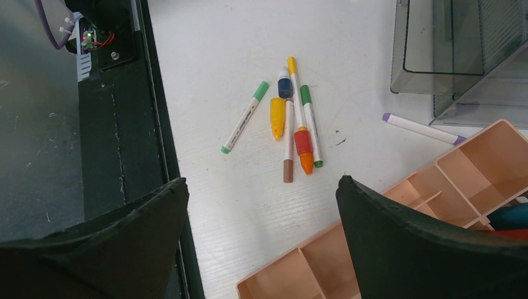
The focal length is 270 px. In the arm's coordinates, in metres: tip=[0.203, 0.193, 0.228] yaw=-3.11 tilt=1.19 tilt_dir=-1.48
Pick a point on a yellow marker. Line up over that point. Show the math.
Yellow marker: pixel (278, 112)
Spot straight below the gripper: (288, 214)
Offset right in the image: about -0.010 m
Offset up in the image: about 0.138 m
Image right, in the arm's axes = (cos(yaw), sin(yaw)) = (cos(-3.11), sin(-3.11)) = (-1.000, -0.032)
Image up, in the arm's axes = (-sin(yaw), cos(yaw)) = (0.032, -1.000)
Move = offset right * image right + offset up * image up = -0.010 * (-1.000, -0.032) + 0.138 * (0.032, -1.000) = (0.014, -0.138) m
Target = tip + move = (0.203, 0.193) + (0.014, -0.138) = (0.217, 0.055) m
Distance to move = sqrt(0.014^2 + (-0.138)^2) = 0.139 m
Lined up before the move (within 0.02 m)? 0.139 >= 0.02, so no
